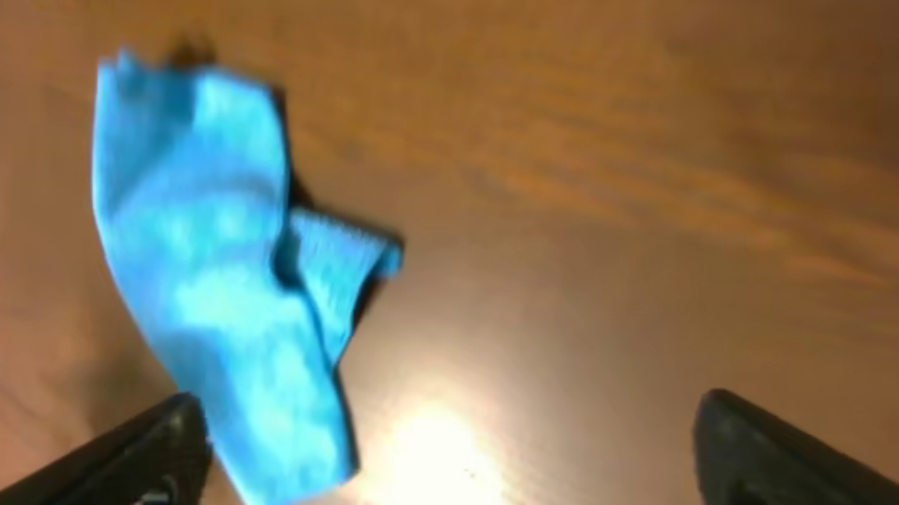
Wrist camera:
Where along the depth axis is the cloth @ (239, 270), counting from the camera, in millimeters? Leave out the unit.
Answer: 321
How far to the side of the end effector does the cloth @ (239, 270) lie, in millimeters? Leave out the unit. Positive means left.
Answer: 121
